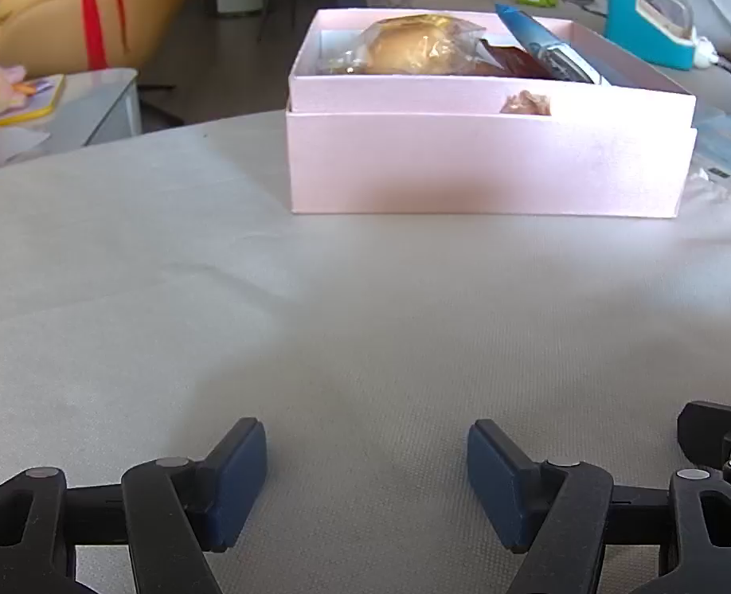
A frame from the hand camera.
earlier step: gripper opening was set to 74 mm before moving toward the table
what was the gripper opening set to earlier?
It was set to 74 mm.
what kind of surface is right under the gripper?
It's a plain light grey tabletop or table covering.
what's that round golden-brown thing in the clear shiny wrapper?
It looks like a bun or small bread roll wrapped in clear plastic.
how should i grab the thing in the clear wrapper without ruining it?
gently, with a light grip so it doesn't squash
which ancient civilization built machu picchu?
the inca
Give an estimate of the distance between the pink box at pixel (489, 159) and the surface at (620, 446). (in millimetres) No need to be exact.
Looks like 148 millimeters.
